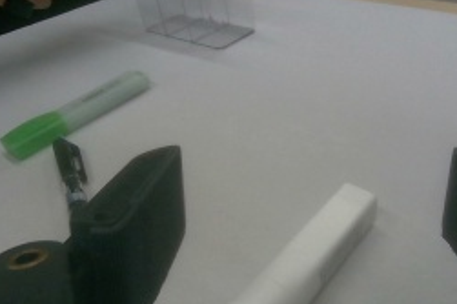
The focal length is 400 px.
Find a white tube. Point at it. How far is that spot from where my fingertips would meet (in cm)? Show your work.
Where the fingertips would meet: pixel (309, 167), depth ~ 11.2 cm
White tube: pixel (303, 266), depth ~ 16.5 cm
Ahead = object depth - fingertip depth = 16.5 - 11.2 = 5.3 cm
Right of the fingertips ~ 0.2 cm
Down from the fingertips ~ 4.5 cm
Distance = sqrt(ahead**2 + right**2 + down**2) = sqrt(5.3**2 + 0.2**2 + 4.5**2) = 7.0 cm
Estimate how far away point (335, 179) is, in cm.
23.9
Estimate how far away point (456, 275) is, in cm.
18.1
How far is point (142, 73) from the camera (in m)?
0.35
